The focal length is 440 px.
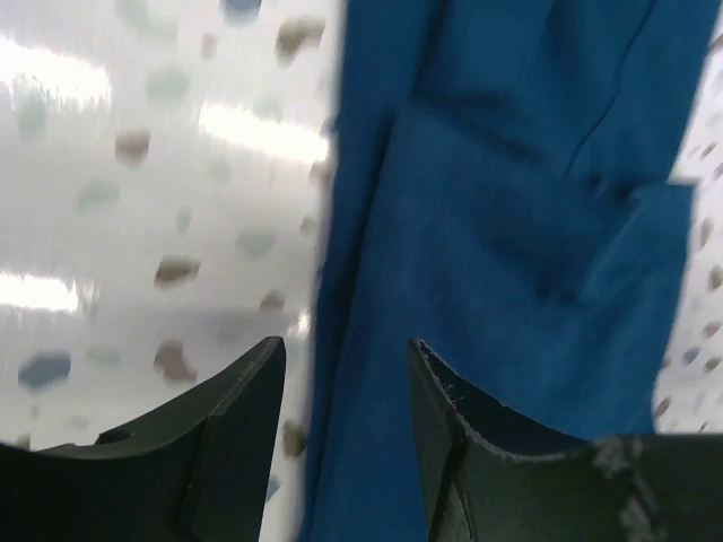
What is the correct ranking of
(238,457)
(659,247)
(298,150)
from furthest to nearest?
(659,247)
(298,150)
(238,457)

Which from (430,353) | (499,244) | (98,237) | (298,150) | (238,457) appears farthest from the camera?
(499,244)

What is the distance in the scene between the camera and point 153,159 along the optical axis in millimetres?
149

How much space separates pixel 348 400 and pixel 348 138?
0.358 feet

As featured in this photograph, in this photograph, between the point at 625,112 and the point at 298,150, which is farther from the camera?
the point at 625,112

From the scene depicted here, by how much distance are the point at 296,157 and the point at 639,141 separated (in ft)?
0.60

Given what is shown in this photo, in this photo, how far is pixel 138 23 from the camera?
0.14 meters

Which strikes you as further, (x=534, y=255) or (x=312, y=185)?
(x=534, y=255)

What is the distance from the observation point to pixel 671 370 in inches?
12.11

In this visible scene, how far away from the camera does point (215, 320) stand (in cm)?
16.9

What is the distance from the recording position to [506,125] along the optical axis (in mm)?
193

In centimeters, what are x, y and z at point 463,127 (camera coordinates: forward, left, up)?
(18.7, -4.0, 6.3)

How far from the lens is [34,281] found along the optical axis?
14.2cm

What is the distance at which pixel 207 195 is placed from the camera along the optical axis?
0.16 meters

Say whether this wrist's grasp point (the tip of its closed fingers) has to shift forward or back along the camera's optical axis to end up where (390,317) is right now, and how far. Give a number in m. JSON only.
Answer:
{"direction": "forward", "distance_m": 0.038}

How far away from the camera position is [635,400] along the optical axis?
0.25 m

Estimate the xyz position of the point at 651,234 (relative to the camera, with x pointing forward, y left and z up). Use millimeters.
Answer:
(231, -150, 21)

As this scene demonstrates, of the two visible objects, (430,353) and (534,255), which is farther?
(534,255)

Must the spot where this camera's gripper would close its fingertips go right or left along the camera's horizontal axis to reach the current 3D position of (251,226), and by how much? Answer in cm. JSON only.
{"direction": "left", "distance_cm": 3.7}

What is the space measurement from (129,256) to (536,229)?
0.560 feet

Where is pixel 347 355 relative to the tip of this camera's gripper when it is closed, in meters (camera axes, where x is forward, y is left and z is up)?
(0.040, 0.001, -0.010)

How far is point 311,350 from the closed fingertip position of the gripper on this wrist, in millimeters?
44

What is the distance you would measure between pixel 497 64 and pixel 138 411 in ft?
0.64

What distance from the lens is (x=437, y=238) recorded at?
0.19 metres

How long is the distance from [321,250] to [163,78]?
0.08 meters

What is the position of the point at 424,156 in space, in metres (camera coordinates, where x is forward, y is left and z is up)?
(0.180, -0.023, 0.048)

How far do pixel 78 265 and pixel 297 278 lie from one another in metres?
0.08
